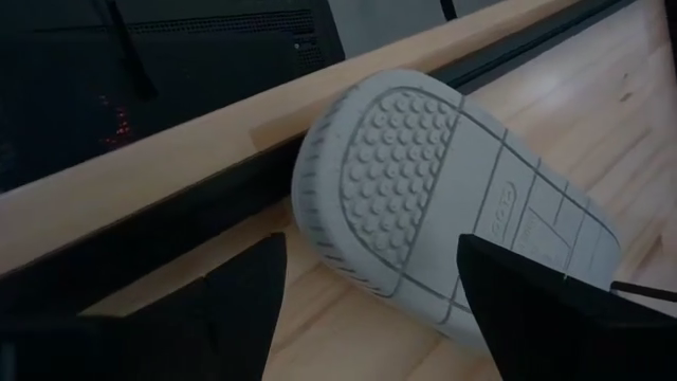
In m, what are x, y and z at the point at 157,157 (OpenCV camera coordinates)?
(-0.065, -0.013, 0.120)

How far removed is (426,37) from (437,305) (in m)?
0.139

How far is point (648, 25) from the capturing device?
342mm

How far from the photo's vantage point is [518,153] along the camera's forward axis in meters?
0.132

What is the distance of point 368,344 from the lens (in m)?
0.177

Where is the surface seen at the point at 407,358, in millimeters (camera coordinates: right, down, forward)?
(37, 92, 190)

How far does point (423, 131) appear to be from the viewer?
111mm

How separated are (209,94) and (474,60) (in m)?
0.397

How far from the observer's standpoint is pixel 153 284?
12.7 centimetres

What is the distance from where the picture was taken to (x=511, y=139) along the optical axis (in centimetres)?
13.0

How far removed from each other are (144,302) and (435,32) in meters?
0.188

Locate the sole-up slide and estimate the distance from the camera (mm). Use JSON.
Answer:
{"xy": [424, 201], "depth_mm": 111}

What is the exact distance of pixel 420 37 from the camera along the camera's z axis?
182 mm

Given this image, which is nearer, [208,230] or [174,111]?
[208,230]

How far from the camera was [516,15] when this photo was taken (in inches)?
8.48

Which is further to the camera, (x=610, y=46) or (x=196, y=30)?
(x=196, y=30)

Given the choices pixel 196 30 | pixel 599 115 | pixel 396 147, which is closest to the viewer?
pixel 396 147

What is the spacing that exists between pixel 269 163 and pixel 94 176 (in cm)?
5.8
